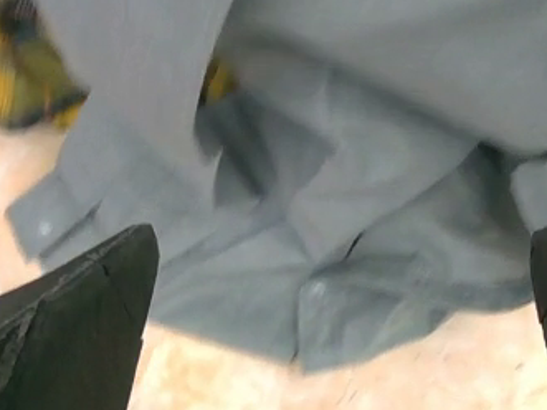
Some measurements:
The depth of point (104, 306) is 123 mm.
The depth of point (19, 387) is 93 mm.
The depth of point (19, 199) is 538 mm.
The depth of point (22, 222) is 532 mm.
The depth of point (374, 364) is 459 mm.
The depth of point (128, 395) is 139 mm.
